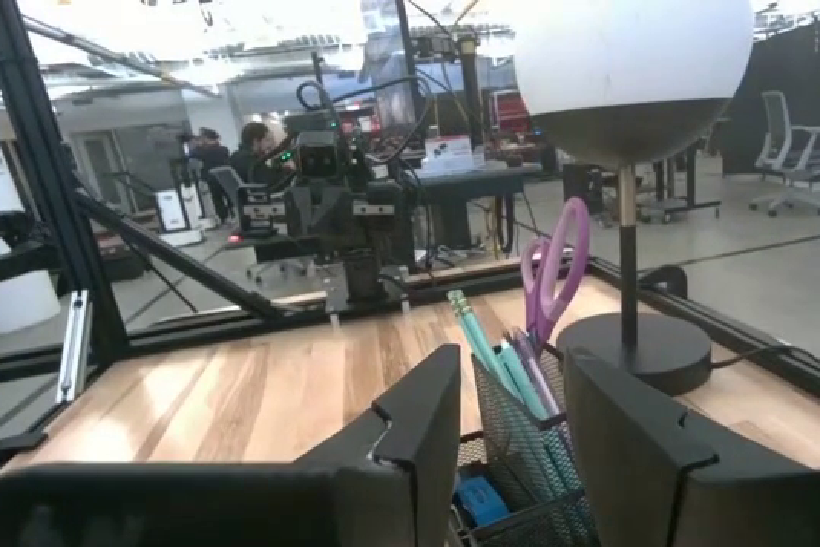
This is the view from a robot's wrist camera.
the organizer at (x=520, y=452) horizontal side vs hand: right
the blue eraser at (x=480, y=498) alignment move from the gripper axis (inches; positive means left and up): (+0.0, -7.6)
camera range to the blue eraser at (x=480, y=498) (inches): 12.8
tool tip to the organizer at (x=520, y=452) along axis (inches): 5.9
